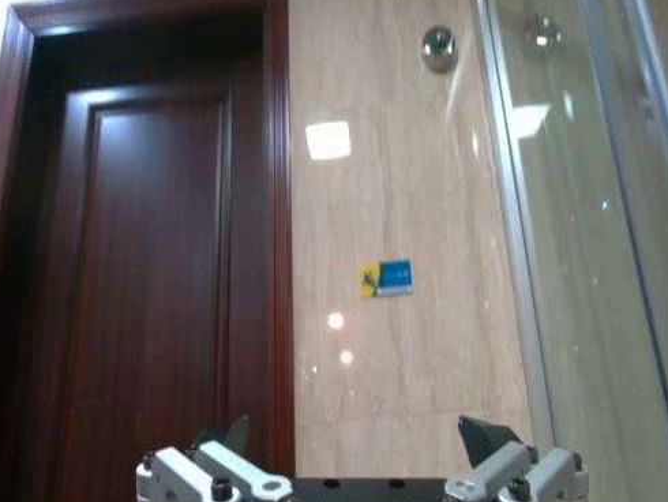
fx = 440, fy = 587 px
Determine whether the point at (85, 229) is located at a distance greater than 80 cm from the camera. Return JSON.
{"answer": true}
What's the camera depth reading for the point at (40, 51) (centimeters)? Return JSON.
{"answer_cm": 122.7}
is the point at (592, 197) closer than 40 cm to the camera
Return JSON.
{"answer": false}
